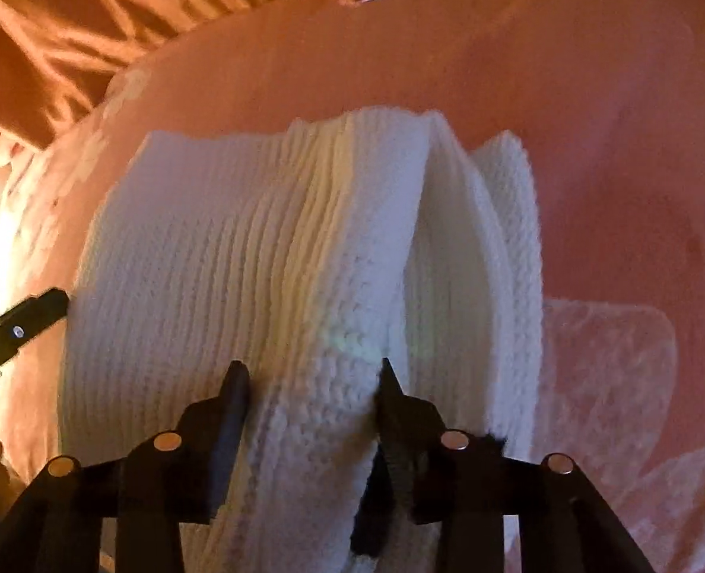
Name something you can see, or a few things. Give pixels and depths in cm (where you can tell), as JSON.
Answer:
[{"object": "garment", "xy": [210, 286], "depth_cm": 14.6}, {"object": "pink cloth", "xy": [631, 191]}]

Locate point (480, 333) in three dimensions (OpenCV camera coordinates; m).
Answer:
(0.047, 0.017, 0.128)

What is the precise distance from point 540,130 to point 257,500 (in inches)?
8.97

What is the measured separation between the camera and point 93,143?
1.379ft

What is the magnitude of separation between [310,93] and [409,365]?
0.230 metres

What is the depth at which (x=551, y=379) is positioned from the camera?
151mm

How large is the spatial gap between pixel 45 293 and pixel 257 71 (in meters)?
0.284

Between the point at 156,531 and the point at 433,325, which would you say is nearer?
the point at 156,531

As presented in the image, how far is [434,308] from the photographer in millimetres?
139

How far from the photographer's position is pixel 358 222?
124 millimetres

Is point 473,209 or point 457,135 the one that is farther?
point 457,135

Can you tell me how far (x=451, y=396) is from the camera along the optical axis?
124mm

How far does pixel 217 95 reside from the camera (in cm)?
32.0

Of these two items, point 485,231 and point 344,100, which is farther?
point 344,100

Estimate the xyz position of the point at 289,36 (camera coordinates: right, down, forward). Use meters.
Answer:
(-0.059, -0.267, 0.323)

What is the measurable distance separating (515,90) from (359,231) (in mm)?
169

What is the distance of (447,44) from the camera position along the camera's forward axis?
0.235 meters

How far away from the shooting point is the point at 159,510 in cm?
5.2
